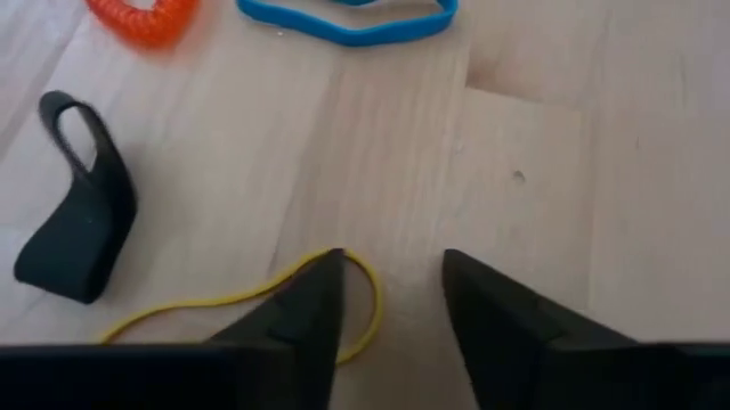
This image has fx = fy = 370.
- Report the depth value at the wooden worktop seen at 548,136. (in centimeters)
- 11.5 cm
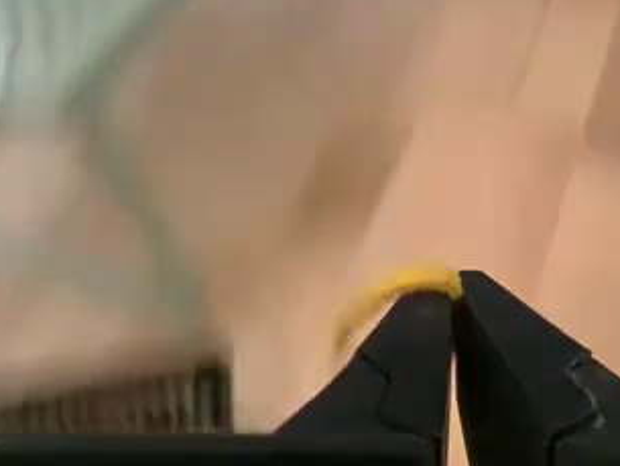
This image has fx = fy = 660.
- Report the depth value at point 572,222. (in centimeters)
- 32.4 cm
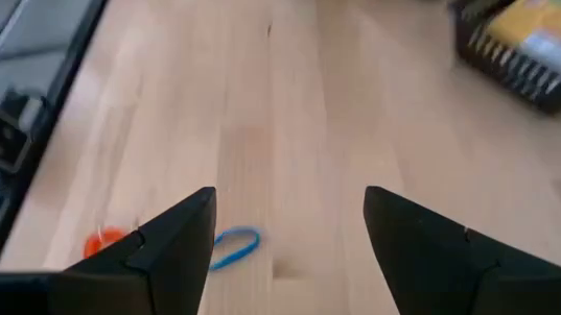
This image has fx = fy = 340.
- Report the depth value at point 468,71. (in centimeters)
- 28.7 cm
